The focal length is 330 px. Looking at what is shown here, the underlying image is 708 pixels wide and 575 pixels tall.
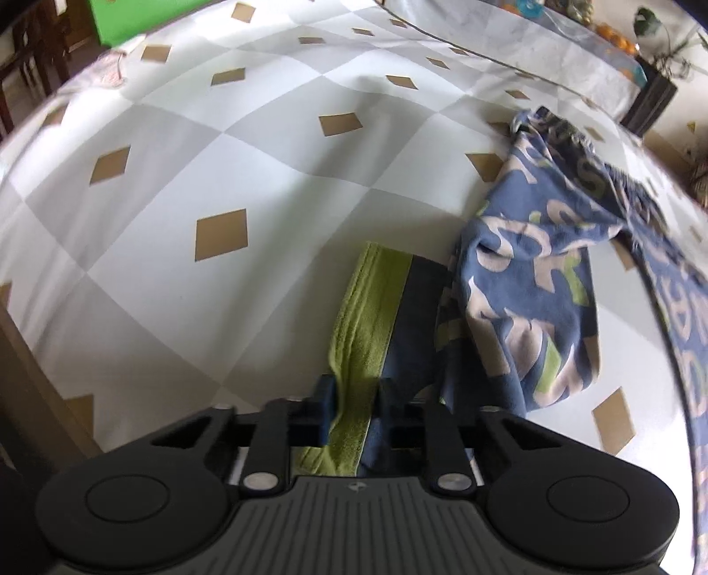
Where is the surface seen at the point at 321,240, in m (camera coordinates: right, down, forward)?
(-0.025, -0.047, 0.230)

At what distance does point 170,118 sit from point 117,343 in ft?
0.84

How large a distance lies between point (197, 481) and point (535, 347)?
0.18 metres

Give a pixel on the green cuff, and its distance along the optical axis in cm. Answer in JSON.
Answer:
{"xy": [367, 319], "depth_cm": 17.7}

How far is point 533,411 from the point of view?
6.70 inches

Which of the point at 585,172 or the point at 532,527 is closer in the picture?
the point at 532,527

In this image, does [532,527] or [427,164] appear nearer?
[532,527]

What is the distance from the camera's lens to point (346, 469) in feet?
0.47

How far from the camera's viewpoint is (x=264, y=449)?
0.07 meters

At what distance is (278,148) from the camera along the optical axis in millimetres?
287

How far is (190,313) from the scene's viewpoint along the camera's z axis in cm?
20.5

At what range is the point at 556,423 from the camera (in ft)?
0.57

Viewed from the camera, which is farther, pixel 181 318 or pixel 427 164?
pixel 427 164

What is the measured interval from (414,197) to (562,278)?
13.5 centimetres

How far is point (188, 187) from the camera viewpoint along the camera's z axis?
0.825 feet

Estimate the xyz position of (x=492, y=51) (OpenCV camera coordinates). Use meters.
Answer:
(0.614, -1.150, 1.052)

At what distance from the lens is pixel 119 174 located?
9.62 inches

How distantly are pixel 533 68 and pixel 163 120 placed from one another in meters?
1.52
